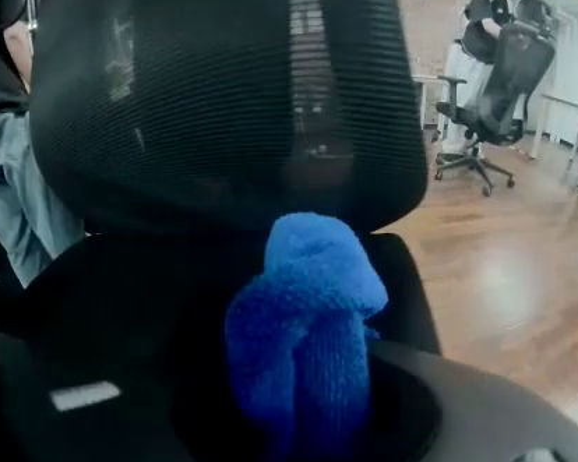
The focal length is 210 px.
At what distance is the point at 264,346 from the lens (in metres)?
0.065

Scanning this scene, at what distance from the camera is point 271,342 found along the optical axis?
0.212 feet

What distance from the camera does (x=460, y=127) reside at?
3.831 ft

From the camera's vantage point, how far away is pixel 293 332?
2.57 inches

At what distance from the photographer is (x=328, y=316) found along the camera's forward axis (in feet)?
0.218

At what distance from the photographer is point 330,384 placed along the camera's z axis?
0.059 m
